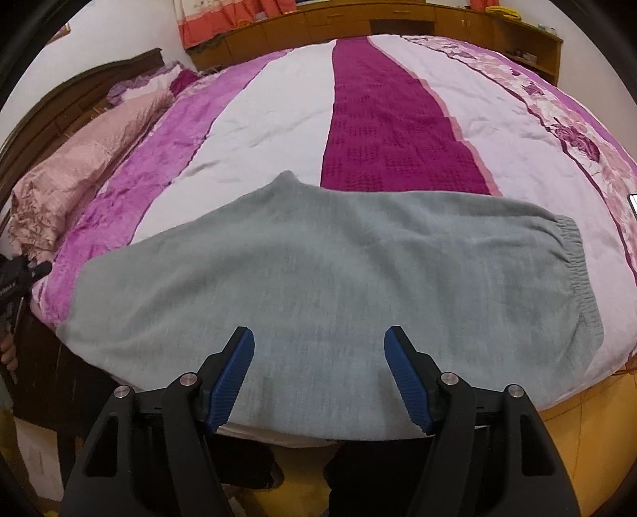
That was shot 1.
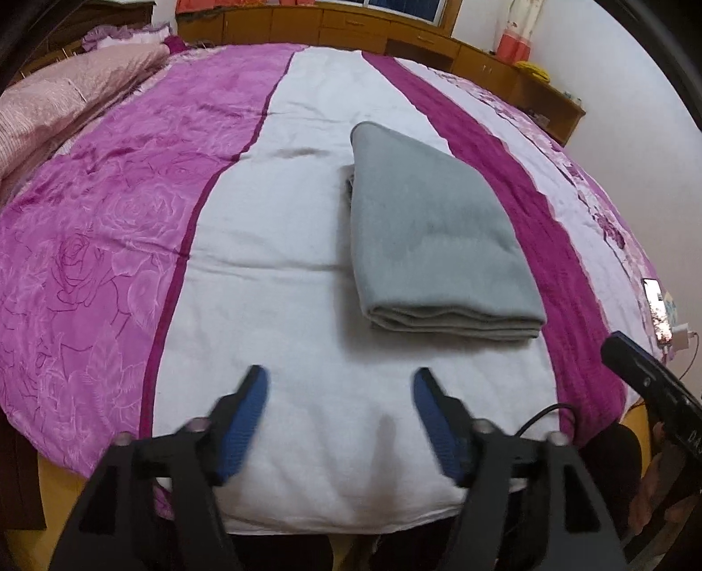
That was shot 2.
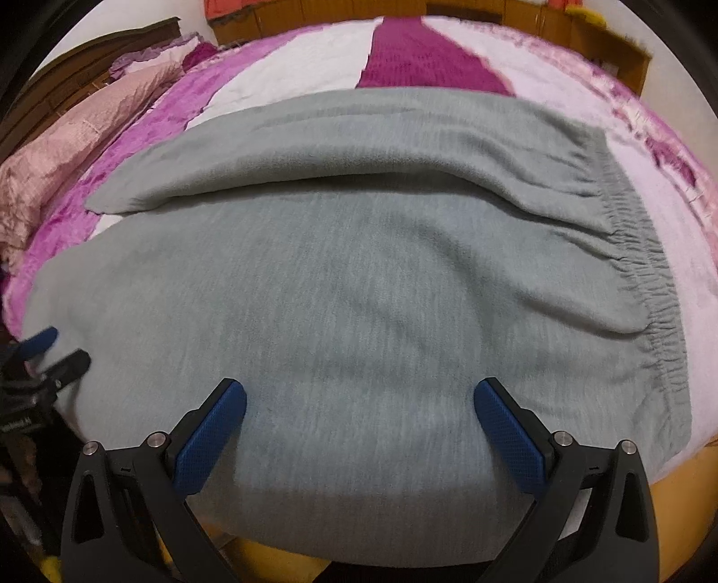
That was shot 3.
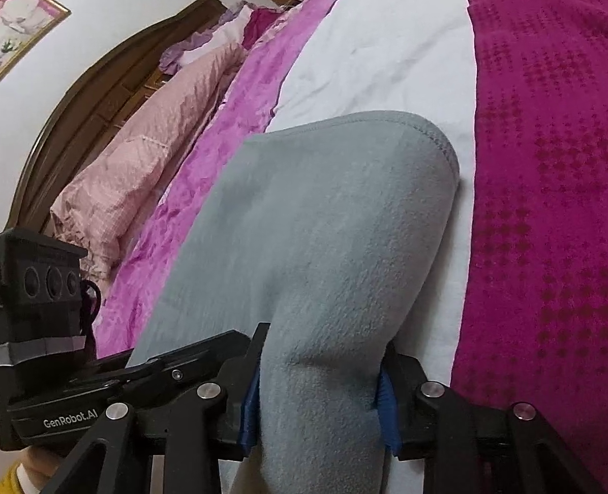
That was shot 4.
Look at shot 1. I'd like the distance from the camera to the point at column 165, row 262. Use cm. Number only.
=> 22.4
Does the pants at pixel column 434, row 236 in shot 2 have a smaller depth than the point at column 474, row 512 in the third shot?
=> No
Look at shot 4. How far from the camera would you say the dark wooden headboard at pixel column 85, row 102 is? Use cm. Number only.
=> 106.4
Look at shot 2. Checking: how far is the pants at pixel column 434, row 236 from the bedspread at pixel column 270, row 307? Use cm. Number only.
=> 12.3
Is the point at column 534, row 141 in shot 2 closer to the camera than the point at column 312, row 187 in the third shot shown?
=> No
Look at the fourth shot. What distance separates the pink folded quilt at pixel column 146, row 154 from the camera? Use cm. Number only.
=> 68.9
